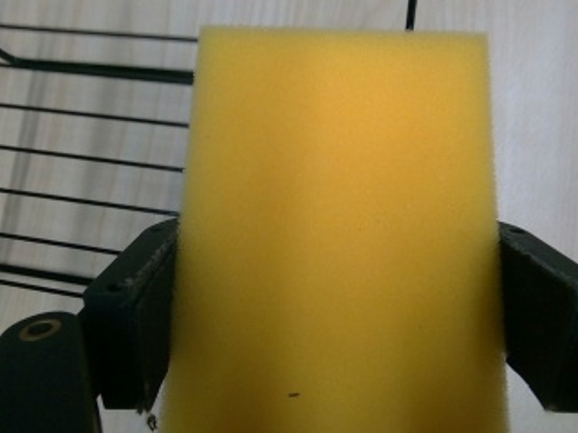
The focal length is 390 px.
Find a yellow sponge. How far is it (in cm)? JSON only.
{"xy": [336, 325], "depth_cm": 7.8}
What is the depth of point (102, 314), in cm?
6.5
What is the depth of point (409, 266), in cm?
8.0
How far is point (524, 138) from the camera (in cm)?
17.6
